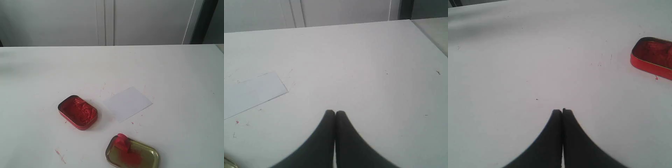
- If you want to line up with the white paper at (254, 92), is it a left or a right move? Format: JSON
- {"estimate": "left"}
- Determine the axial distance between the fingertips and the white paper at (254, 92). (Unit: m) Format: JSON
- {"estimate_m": 0.275}
